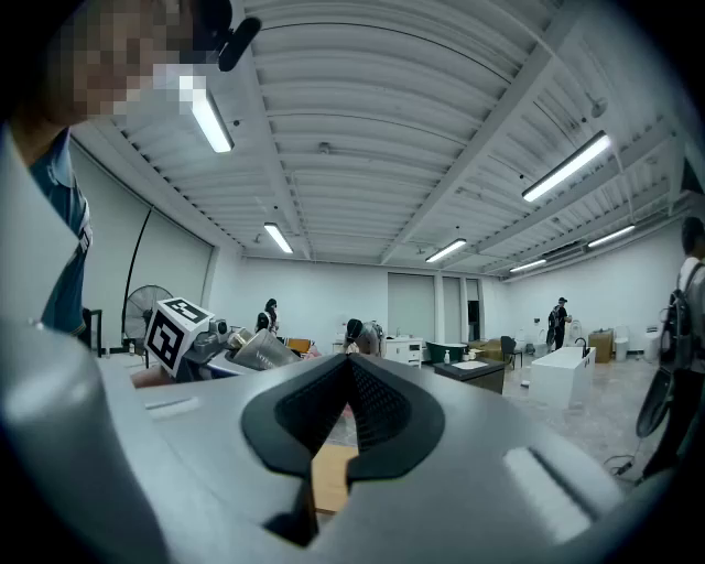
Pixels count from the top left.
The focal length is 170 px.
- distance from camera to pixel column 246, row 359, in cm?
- 18.2 centimetres
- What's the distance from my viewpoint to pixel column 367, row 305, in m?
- 4.452 metres
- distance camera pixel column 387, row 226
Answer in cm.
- 292.9 centimetres
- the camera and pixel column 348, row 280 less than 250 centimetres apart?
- nope
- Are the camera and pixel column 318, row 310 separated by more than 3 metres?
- yep
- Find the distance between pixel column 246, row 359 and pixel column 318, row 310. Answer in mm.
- 4254 millimetres
